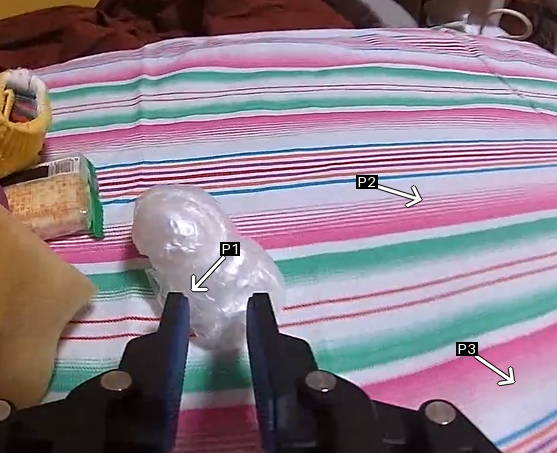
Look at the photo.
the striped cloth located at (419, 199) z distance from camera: 202 mm
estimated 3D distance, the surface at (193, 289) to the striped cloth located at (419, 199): 136 mm
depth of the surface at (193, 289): 118 mm
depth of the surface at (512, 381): 131 mm
